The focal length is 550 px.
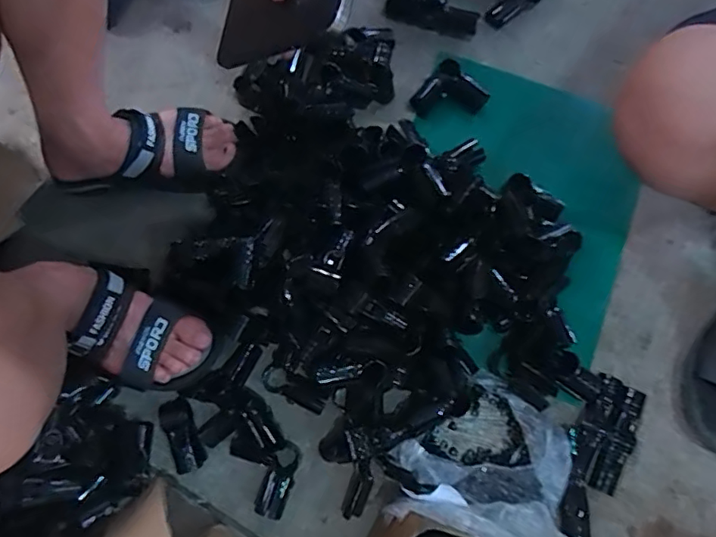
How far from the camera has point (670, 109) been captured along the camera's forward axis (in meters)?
0.44

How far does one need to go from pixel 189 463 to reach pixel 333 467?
0.17 meters

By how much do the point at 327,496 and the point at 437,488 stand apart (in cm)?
14.0

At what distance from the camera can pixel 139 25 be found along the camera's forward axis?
78.6 cm

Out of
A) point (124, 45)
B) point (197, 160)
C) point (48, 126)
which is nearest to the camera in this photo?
point (48, 126)

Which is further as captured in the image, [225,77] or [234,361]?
[225,77]

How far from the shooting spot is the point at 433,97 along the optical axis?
762 mm

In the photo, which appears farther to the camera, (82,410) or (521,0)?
(521,0)

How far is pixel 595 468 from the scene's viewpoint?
67.0 cm

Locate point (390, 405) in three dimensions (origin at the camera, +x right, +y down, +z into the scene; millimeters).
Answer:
(39, 165, 667)

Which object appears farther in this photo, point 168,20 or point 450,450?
point 168,20

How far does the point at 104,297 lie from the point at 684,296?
72.0cm

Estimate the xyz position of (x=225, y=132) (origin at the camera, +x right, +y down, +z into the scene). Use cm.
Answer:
(-17.0, -17.5, 70.8)

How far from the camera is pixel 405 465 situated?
619 mm

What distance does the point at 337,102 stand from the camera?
67.1 cm

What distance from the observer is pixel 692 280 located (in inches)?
28.56

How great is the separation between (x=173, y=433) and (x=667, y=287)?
2.126 feet

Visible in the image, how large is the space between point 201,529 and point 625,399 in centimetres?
53.4

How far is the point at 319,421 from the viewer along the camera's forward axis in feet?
2.23

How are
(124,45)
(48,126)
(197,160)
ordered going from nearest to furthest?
(48,126) < (197,160) < (124,45)

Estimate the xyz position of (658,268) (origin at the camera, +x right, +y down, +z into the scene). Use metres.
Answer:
(0.396, 0.000, 0.727)

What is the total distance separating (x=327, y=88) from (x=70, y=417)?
0.49 m

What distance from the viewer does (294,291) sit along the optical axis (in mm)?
605
